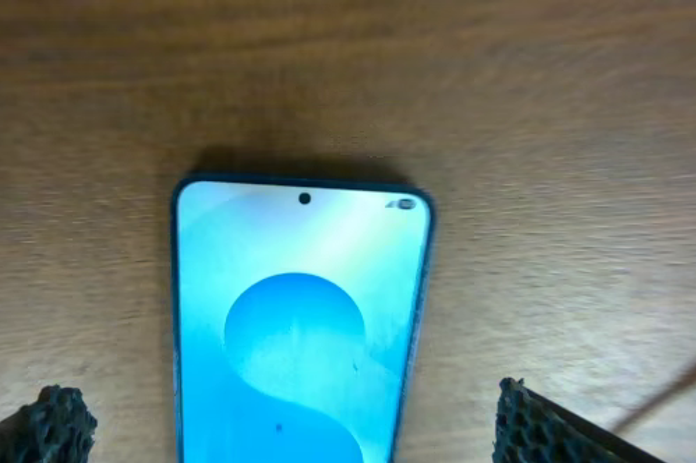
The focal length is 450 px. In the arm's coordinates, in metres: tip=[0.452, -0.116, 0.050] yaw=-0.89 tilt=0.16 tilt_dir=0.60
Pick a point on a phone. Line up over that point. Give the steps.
Phone: pixel (300, 262)
Going straight down, the gripper lands at: (291, 322)
Error right in the picture ≈ 0.002 m
Error up in the picture ≈ 0.019 m
Picture right, in the arm's axes = (cos(yaw), sin(yaw)) = (cos(-0.89), sin(-0.89)) = (0.629, -0.777)
Picture up, in the arm's axes = (-sin(yaw), cos(yaw)) = (0.777, 0.629)
Move = error right * picture right + error up * picture up = 0.002 * (0.629, -0.777) + 0.019 * (0.777, 0.629) = (0.016, 0.010) m
Goal = tip + move = (0.452, -0.116) + (0.016, 0.010) = (0.468, -0.106) m
Distance to move = sqrt(0.016^2 + 0.010^2) = 0.019 m
Lined up to begin with (within 0.02 m)? 0.019 < 0.02, so yes
